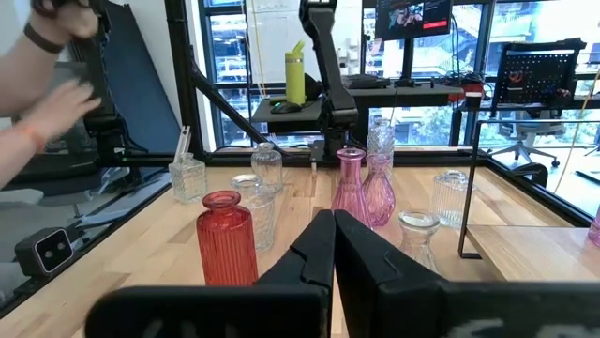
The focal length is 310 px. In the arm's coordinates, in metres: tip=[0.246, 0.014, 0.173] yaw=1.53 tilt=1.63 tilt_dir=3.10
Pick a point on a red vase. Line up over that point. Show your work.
Red vase: pixel (223, 224)
Going straight down, the gripper lands: below the image
Offset right in the image ~ -0.087 m
Offset up in the image ~ 0.147 m
Image right, in the arm's axes = (cos(yaw), sin(yaw)) = (cos(1.53), sin(1.53)) = (0.041, 0.999)
Image up, in the arm's axes = (-sin(yaw), cos(yaw)) = (-0.999, 0.041)
Move = offset right * image right + offset up * image up = -0.087 * (0.041, 0.999) + 0.147 * (-0.999, 0.041) = (-0.150, -0.081) m
New position = tip + move = (0.246, 0.014) + (-0.150, -0.081) = (0.096, -0.067) m
Length of the move = sqrt((-0.150)**2 + (-0.081)**2) = 0.170 m
Lined up before the move (within 0.02 m)? 0.170 >= 0.02, so no
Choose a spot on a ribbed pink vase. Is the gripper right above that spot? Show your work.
Ribbed pink vase: pixel (349, 200)
Going straight down, the gripper lands: below the image
Offset right in the image ~ 0.040 m
Offset up in the image ~ 0.256 m
Image right, in the arm's axes = (cos(yaw), sin(yaw)) = (cos(1.53), sin(1.53)) = (0.041, 0.999)
Image up, in the arm's axes = (-sin(yaw), cos(yaw)) = (-0.999, 0.041)
Move = offset right * image right + offset up * image up = 0.040 * (0.041, 0.999) + 0.256 * (-0.999, 0.041) = (-0.254, 0.050) m
New position = tip + move = (0.246, 0.014) + (-0.254, 0.050) = (-0.008, 0.064) m
Length of the move = sqrt((-0.254)**2 + 0.050**2) = 0.259 m
Lined up (within 0.02 m)? 0.259 >= 0.02, so no
